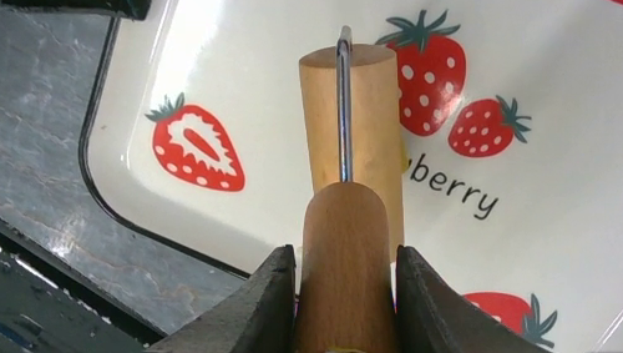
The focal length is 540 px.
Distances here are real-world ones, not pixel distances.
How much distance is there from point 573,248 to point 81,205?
0.304m

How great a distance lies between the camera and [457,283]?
12.72 inches

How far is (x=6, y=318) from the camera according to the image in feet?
1.286

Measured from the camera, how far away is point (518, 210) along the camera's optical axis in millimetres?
301

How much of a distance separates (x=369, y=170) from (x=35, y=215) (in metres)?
0.248

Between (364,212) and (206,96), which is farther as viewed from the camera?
(206,96)

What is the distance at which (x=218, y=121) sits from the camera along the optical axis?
0.313m

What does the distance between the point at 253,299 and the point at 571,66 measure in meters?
0.237

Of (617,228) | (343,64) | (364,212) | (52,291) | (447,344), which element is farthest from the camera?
(52,291)

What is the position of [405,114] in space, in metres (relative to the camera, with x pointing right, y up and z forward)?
(0.052, 0.034, 0.294)

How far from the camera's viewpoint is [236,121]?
1.022 feet

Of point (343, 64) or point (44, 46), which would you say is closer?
point (343, 64)

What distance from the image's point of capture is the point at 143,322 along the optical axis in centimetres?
37.6

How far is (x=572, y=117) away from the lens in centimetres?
27.9

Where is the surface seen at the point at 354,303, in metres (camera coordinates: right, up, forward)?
(0.010, -0.028, 0.117)

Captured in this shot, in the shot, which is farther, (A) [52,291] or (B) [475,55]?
(A) [52,291]

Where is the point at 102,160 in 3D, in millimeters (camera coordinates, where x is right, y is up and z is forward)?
(-122, 9, 326)

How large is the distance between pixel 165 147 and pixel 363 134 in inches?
6.07

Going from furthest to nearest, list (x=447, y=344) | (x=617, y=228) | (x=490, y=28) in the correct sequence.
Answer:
1. (x=617, y=228)
2. (x=490, y=28)
3. (x=447, y=344)

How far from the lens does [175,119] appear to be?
0.317 meters

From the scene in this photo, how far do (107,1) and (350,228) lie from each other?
19.2 centimetres

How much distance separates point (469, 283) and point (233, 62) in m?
0.190

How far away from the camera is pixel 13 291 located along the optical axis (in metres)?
0.383
